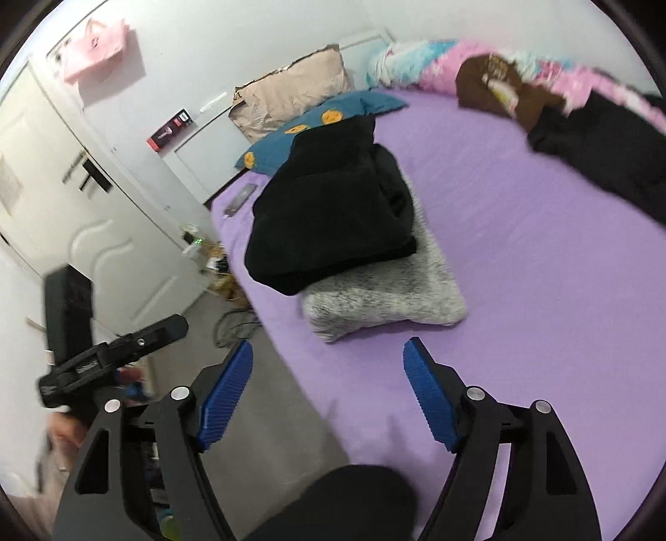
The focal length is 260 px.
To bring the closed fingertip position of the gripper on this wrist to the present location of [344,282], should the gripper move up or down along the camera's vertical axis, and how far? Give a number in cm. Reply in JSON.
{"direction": "up", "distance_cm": 3.1}

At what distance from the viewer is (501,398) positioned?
259mm

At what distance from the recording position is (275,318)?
56.9 cm

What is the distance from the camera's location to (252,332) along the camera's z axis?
1.208 m

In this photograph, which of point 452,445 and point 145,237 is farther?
point 145,237

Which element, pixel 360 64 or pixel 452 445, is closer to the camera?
pixel 452 445

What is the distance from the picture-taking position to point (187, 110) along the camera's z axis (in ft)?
2.945

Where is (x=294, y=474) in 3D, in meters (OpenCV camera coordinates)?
(-0.122, 0.714, 0.739)

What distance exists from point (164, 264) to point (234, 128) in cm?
85.3

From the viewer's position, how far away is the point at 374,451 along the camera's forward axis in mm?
311

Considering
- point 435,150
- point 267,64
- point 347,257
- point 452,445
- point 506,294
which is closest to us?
point 452,445

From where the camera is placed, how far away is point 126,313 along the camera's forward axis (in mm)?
1274

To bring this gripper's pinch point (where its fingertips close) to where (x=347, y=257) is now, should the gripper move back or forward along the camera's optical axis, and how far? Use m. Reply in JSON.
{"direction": "forward", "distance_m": 0.165}

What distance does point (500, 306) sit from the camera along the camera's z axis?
33.1 cm

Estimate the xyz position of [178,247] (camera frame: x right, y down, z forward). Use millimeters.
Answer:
(-846, -180, 1280)

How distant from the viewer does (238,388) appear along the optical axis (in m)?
0.100

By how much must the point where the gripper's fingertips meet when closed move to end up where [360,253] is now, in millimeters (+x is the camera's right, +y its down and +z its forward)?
(34, -65, 154)

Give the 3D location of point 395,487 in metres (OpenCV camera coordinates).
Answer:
(0.090, 0.279, 0.254)

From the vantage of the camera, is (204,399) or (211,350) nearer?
(204,399)

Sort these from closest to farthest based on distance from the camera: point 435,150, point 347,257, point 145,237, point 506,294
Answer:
point 347,257
point 506,294
point 435,150
point 145,237

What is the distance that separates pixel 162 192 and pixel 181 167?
0.197 meters

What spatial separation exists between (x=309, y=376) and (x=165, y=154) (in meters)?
1.156

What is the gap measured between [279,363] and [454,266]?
0.852 meters

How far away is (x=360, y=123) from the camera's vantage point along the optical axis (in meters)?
0.416

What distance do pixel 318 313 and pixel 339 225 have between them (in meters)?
0.141

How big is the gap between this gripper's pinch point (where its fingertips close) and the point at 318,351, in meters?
0.344

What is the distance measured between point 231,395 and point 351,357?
346 millimetres
